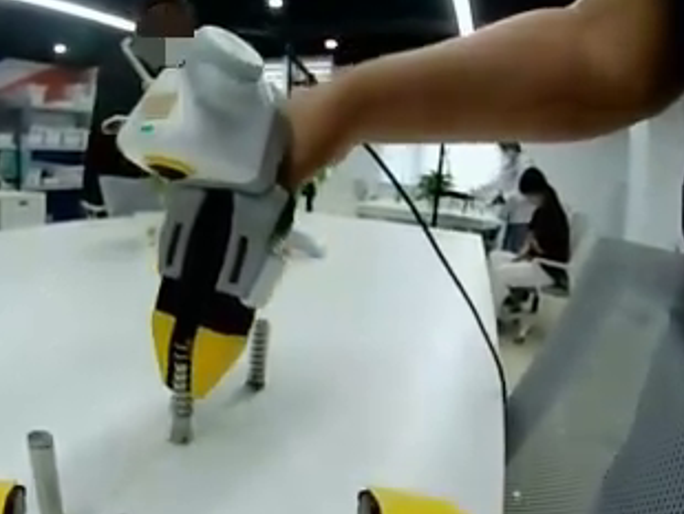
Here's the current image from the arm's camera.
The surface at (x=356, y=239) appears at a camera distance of 138.8 cm.
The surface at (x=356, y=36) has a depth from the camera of 479.3 cm.
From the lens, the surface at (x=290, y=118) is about 26.1 cm away.
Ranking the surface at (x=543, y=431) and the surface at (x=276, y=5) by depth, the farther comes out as the surface at (x=276, y=5).
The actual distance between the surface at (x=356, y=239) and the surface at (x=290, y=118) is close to 112.9 cm.
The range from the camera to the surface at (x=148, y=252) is 92.3 cm.
